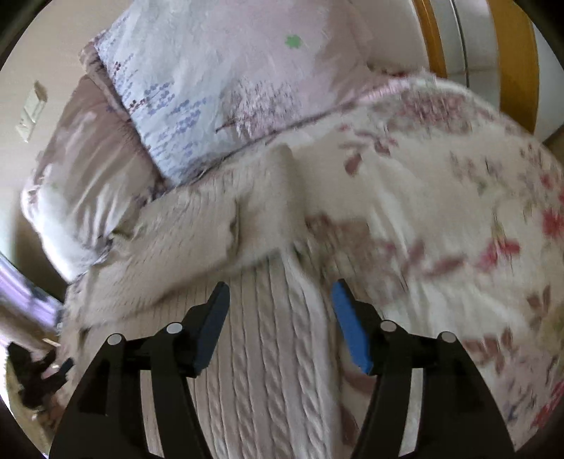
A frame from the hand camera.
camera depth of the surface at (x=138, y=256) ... 29.6 centimeters
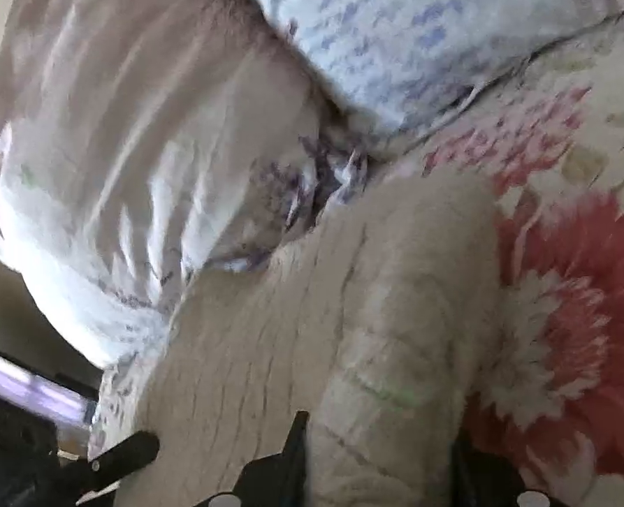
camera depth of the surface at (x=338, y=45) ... 22.0 centimeters
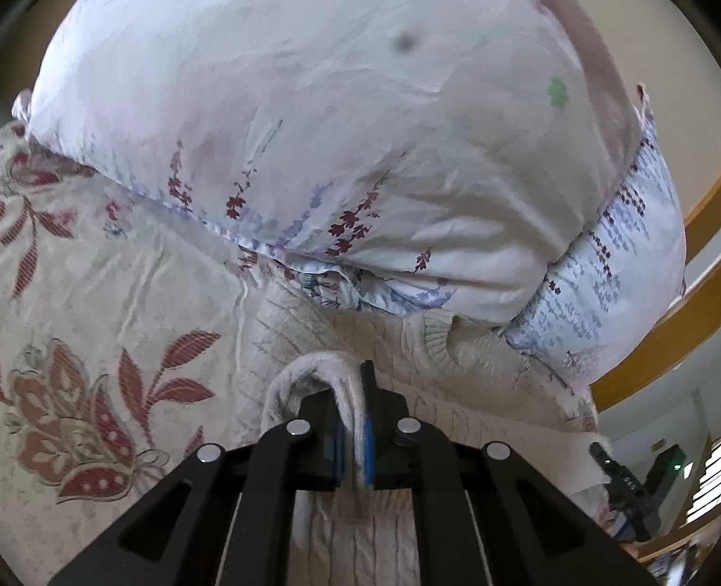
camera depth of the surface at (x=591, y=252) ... 26.4 centimeters
